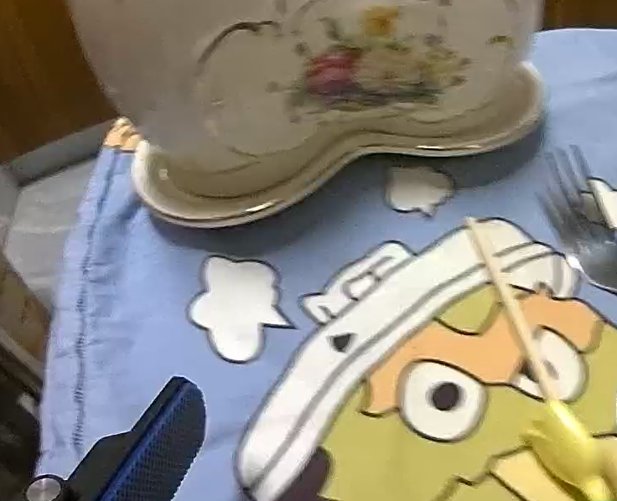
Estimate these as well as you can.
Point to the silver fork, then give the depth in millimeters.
(604, 252), 175 mm
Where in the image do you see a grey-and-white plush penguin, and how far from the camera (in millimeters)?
I can't find the grey-and-white plush penguin in this picture.
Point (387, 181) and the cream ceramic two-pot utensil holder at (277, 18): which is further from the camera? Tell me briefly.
Point (387, 181) is deeper.
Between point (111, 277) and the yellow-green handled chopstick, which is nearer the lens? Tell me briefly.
The yellow-green handled chopstick is nearer the lens.
